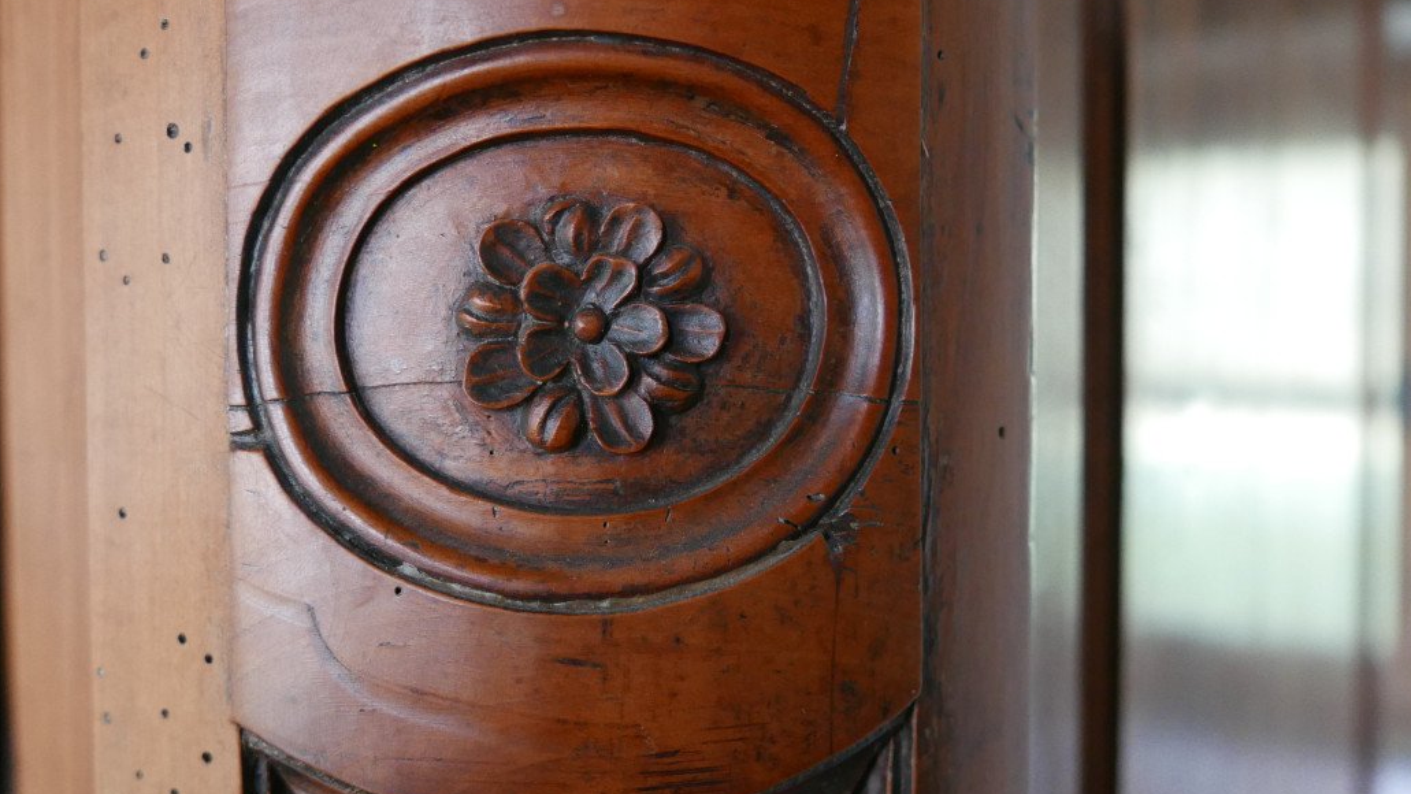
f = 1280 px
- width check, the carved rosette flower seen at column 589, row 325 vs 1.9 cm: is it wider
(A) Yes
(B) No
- A
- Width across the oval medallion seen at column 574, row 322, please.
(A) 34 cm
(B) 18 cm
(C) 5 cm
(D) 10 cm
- D
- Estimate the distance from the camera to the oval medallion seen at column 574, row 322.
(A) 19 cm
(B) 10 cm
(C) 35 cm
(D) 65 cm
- A
